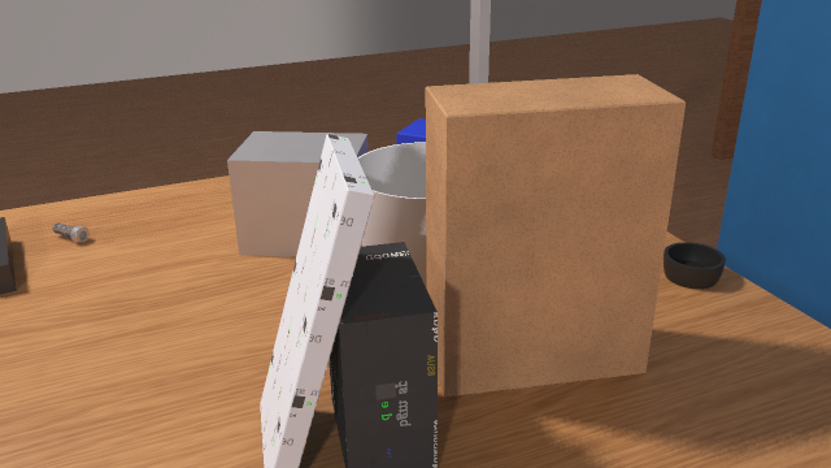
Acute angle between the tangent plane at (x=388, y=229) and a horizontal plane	85°
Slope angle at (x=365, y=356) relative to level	90°
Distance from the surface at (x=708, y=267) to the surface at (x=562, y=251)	18.9 cm
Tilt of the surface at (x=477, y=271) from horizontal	90°
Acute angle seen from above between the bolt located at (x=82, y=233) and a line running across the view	28°
